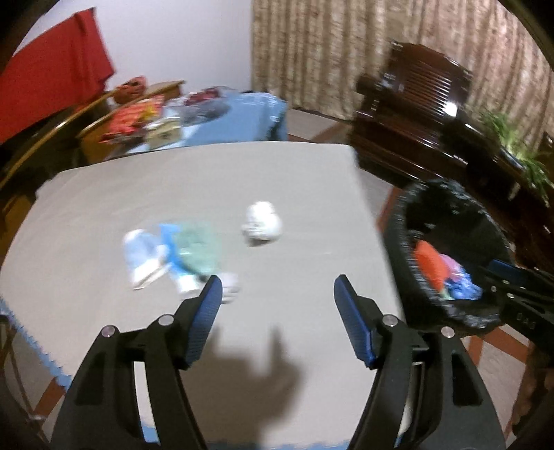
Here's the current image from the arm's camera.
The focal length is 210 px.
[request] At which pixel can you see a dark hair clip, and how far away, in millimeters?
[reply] no dark hair clip in view
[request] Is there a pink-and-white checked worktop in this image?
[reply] no
